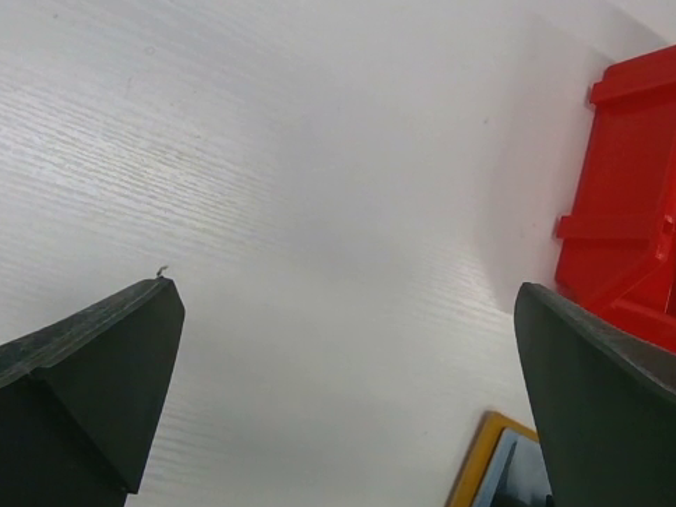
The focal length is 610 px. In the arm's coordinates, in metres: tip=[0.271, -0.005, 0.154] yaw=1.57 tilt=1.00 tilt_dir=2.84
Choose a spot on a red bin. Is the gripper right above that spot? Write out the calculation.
Red bin: pixel (650, 207)
Spot straight below the gripper: (225, 272)
Error right in the picture ~ 0.208 m
Error up in the picture ~ 0.034 m
Picture right, in the arm's axes = (cos(yaw), sin(yaw)) = (cos(1.57), sin(1.57)) = (0.001, 1.000)
Picture up, in the arm's axes = (-sin(yaw), cos(yaw)) = (-1.000, 0.001)
Move = error right * picture right + error up * picture up = 0.208 * (0.001, 1.000) + 0.034 * (-1.000, 0.001) = (-0.034, 0.208) m
Goal = tip + move = (0.271, -0.005) + (-0.034, 0.208) = (0.237, 0.203) m
Distance to move = sqrt((-0.034)**2 + 0.208**2) = 0.211 m
Lined up (within 0.02 m)? 0.211 >= 0.02, so no
